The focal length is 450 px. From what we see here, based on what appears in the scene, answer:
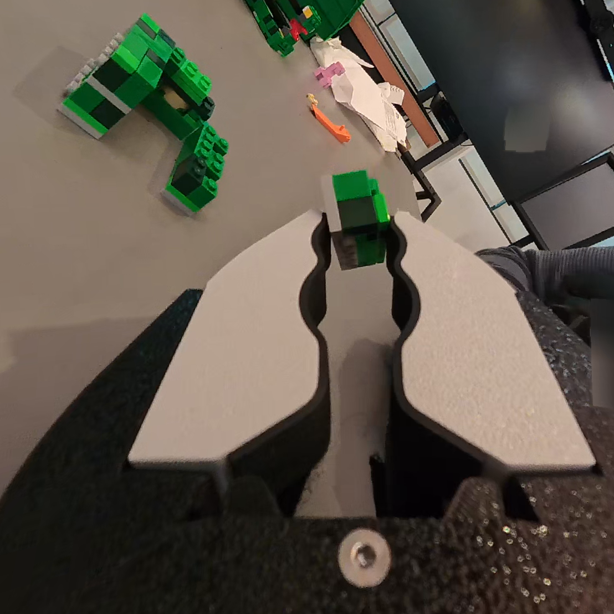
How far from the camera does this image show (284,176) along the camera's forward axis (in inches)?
12.32

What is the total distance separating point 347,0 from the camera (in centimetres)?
60.5

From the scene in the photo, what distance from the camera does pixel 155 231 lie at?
0.177m

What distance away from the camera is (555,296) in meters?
0.444

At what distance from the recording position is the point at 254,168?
27.9 centimetres

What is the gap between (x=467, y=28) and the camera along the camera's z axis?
2474mm

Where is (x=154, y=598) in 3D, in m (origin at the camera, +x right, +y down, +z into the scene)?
(-0.015, 0.029, 0.053)

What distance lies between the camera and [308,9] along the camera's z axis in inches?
17.61

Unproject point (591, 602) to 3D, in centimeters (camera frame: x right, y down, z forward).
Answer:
(3.0, 3.0, 4.8)

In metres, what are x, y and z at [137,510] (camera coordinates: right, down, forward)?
(-0.021, 0.025, 0.064)

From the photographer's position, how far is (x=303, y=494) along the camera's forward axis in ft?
0.579

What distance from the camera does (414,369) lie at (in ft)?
0.254
